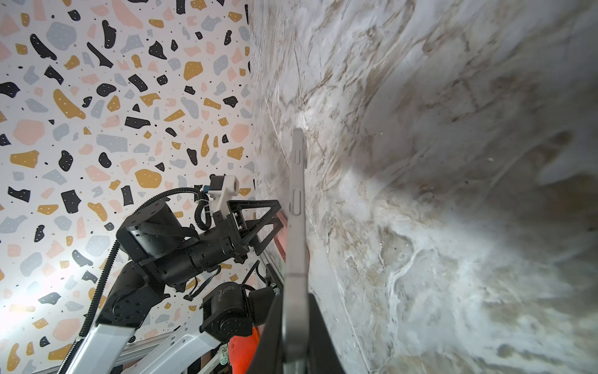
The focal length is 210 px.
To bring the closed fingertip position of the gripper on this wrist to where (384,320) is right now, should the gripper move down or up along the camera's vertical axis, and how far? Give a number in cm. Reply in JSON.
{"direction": "down", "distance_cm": 5.9}

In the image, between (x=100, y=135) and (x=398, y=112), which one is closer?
(x=398, y=112)

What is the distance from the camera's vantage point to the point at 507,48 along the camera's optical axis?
9.8 centimetres

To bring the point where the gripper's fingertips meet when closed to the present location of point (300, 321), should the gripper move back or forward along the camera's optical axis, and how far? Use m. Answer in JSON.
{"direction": "back", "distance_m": 0.028}

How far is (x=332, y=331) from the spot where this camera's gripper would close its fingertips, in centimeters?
21.6

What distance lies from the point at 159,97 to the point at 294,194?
66.9cm

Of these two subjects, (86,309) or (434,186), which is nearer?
(434,186)

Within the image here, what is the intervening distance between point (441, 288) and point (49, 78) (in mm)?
846

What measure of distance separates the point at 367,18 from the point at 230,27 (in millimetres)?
606

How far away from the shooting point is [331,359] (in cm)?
6.0

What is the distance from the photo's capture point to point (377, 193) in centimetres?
18.1

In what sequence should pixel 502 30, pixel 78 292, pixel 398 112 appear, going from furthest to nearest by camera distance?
pixel 78 292 → pixel 398 112 → pixel 502 30

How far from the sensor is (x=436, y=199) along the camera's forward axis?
134 millimetres

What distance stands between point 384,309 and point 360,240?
0.186ft

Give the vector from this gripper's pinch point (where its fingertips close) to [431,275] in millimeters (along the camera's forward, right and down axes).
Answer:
(46, 92, 6)

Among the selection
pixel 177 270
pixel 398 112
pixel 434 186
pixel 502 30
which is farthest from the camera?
pixel 177 270

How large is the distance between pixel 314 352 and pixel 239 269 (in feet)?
2.487

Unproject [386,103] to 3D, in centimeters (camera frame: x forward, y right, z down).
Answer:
(16.5, 7.2, -6.0)

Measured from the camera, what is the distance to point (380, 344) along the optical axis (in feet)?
0.615

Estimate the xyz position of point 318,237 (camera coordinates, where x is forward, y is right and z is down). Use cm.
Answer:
(28.4, 3.1, 6.7)

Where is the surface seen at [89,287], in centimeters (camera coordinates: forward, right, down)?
(59.3, -58.2, 27.1)

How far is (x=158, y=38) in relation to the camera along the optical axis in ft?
1.883

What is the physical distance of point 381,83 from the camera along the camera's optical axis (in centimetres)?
16.9

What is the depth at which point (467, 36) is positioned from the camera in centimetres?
11.3

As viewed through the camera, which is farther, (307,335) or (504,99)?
(504,99)

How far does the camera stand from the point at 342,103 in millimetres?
216

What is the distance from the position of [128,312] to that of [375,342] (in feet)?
1.081
